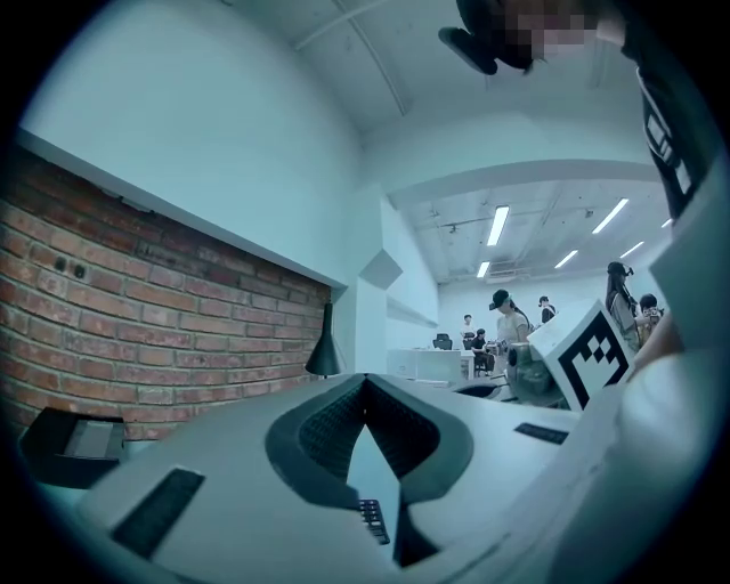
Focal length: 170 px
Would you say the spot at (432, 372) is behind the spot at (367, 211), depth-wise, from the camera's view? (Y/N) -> Y
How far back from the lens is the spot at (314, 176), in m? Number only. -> 0.773
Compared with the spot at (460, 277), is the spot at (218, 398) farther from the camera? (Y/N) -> N
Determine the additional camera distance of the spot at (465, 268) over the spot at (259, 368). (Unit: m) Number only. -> 4.036
